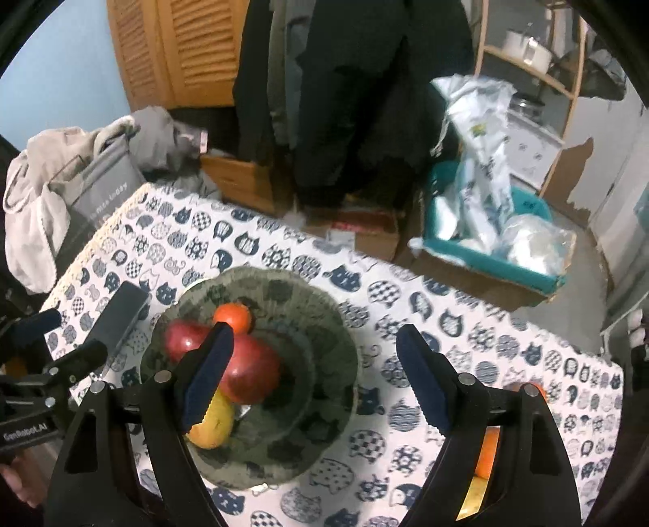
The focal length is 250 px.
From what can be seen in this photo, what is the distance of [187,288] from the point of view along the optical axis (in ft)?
1.103

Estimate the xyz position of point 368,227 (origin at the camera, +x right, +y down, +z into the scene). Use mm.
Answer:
(157, -101, 704)

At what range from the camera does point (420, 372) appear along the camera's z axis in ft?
0.277

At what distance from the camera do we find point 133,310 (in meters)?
0.303

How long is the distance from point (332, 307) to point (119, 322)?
31.7 centimetres

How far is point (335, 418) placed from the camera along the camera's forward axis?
215mm

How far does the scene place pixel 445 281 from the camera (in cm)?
45.3

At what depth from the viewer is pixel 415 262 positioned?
18.19 inches

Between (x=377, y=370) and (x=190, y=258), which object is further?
(x=190, y=258)

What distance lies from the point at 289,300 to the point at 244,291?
0.213 ft

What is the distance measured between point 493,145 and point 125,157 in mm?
818

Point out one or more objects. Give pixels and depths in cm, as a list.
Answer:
- larger red apple (254, 375): 20.6 cm

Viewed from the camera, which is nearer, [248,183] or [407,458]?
[407,458]

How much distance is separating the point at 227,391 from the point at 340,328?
14.1cm

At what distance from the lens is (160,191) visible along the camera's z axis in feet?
1.443

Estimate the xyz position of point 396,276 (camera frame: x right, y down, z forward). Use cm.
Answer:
(10.7, 1.8, 30.9)

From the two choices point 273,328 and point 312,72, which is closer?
point 273,328

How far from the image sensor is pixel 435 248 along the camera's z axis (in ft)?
1.341
